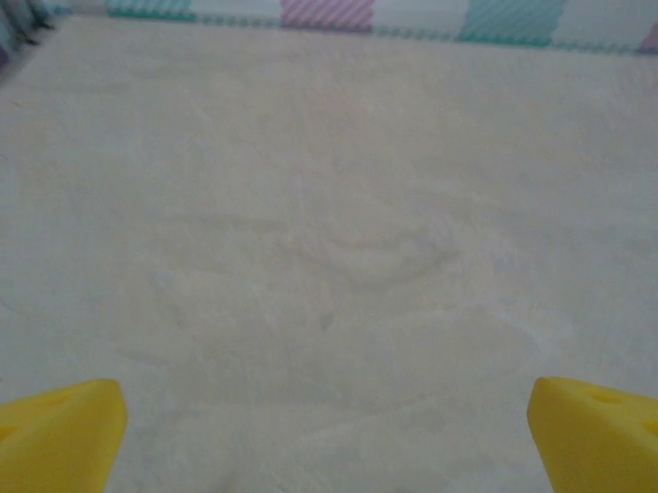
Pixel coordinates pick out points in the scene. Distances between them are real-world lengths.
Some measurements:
Prompt: Tell me the distance between pixel 63,382 and pixel 248,406.
Response: 8.3 centimeters

Prompt: What's the depth of pixel 129,367 in this frame?
Response: 18.1 centimeters

Prompt: I'd like the distance from the camera to pixel 248,406.
Response: 17.3 centimeters

Prompt: Work out how far pixel 604,430 is from pixel 257,410.
Response: 13.4 centimeters

Prompt: camera to pixel 257,410 distance pls
Response: 17.2 centimeters

Prompt: So how far away from us is pixel 604,430 in this picture?
Response: 7.0 centimeters

Prompt: Tell me the distance from the viewpoint to pixel 196,159.
Response: 26.3 centimeters

